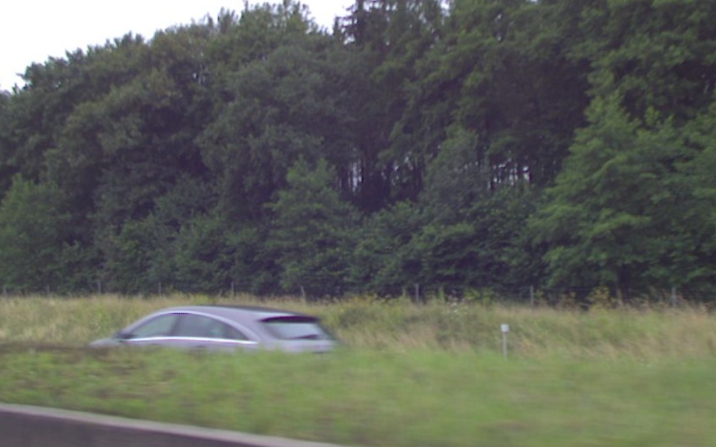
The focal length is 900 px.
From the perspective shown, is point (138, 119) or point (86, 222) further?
point (86, 222)

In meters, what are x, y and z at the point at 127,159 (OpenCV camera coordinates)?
(-17.03, -4.54, 65.79)

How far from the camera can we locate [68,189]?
72.2 m

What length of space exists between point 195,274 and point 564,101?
24033mm

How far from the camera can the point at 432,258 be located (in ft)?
139

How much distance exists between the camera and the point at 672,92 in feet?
129

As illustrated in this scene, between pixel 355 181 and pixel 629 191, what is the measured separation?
26.3 metres

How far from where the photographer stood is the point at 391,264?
4440 cm

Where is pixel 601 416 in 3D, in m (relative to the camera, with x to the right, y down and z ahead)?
(1.01, 0.79, 3.75)

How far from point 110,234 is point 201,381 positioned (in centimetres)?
6023

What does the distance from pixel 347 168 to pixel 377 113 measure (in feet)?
28.0

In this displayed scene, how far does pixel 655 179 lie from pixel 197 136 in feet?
117

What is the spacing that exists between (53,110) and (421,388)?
254ft

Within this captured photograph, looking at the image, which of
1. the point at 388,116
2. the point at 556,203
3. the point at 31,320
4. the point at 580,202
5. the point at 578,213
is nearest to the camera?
the point at 578,213

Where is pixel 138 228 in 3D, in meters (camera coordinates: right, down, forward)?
(-16.04, 0.38, 64.86)

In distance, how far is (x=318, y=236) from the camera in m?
49.5

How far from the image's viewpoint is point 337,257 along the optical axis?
47573 millimetres

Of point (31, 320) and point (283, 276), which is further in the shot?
point (283, 276)

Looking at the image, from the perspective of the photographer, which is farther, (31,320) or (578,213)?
(31,320)

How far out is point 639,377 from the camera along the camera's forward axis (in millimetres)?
4912

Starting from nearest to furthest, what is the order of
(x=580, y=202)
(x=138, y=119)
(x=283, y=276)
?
(x=580, y=202) → (x=283, y=276) → (x=138, y=119)

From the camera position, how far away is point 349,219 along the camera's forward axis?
166ft

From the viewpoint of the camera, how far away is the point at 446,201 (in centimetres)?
4496
